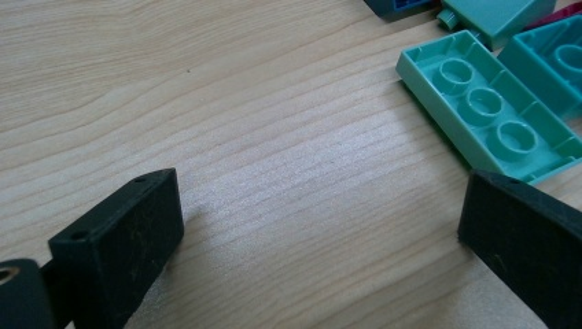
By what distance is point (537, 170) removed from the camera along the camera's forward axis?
0.099m

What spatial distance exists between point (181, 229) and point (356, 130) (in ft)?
0.234

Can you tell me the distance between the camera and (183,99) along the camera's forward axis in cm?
12.1

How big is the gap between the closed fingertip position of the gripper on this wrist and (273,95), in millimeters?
41

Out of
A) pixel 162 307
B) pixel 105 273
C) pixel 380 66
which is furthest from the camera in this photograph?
pixel 380 66

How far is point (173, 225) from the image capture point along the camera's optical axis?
81 millimetres

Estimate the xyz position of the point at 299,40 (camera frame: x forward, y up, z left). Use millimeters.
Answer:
(137, 57, -4)

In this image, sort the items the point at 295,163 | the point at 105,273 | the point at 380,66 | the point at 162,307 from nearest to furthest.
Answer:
the point at 105,273 < the point at 162,307 < the point at 295,163 < the point at 380,66

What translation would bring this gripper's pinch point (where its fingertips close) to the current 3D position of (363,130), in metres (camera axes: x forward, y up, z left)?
(0.001, 0.021, -0.018)

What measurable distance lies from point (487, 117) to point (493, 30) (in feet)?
0.148

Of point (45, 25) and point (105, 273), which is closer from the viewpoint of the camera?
point (105, 273)

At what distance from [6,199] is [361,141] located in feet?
0.414

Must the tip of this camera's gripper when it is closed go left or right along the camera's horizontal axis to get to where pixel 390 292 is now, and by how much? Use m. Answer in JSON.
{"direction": "right", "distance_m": 0.020}

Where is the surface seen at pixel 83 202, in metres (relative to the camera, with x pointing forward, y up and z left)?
(0.101, -0.013, 0.071)

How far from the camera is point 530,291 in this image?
0.064 metres

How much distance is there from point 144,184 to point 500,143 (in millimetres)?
109

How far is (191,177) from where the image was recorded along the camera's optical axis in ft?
0.347

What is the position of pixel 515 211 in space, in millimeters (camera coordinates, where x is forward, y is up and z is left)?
(67, -11, -51)

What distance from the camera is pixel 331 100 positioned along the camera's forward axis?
12.1cm

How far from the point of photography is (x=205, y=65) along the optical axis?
13.0 centimetres

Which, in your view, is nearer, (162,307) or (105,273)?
(105,273)

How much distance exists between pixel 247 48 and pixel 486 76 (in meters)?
0.098

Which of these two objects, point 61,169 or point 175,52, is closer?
point 61,169

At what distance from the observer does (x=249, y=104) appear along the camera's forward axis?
0.120m

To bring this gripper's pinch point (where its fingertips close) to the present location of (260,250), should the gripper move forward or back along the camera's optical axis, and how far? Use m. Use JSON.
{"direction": "back", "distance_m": 0.019}

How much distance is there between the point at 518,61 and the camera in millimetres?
105

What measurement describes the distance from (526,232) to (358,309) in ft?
0.156
